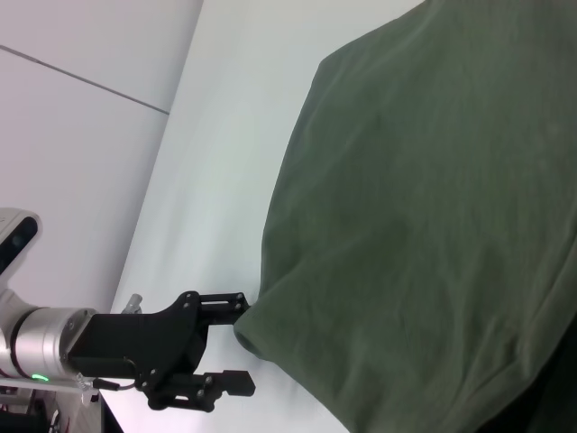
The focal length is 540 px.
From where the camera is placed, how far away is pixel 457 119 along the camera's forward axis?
0.31 m

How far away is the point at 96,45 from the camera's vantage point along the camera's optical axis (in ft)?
2.50

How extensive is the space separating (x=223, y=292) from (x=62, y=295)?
364 millimetres

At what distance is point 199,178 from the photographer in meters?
0.64

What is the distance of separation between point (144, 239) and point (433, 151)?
52.5cm

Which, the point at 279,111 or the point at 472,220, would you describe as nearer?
the point at 472,220

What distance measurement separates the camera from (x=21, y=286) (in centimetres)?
73.9

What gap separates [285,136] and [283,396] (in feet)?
0.73

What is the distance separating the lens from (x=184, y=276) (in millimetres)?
600

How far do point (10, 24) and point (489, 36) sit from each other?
24.99 inches

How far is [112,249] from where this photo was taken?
799 mm

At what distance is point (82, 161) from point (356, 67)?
498 millimetres

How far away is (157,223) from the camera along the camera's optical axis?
0.72 m

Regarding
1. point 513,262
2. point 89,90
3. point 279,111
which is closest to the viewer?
point 513,262

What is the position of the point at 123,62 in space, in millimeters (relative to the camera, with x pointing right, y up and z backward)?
(-242, 222, -783)

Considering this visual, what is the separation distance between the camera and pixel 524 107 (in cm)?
27.6

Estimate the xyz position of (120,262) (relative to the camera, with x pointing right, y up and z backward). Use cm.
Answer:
(-25.5, -6.5, -80.5)

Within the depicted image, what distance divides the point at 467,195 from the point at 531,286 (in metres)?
0.06

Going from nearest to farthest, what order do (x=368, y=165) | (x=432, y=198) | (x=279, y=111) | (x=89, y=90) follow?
(x=432, y=198) → (x=368, y=165) → (x=279, y=111) → (x=89, y=90)

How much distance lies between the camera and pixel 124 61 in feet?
2.57

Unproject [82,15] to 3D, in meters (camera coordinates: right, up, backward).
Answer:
(-0.287, 0.275, -0.750)

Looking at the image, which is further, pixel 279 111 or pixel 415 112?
pixel 279 111

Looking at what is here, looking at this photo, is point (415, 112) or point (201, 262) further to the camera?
point (201, 262)
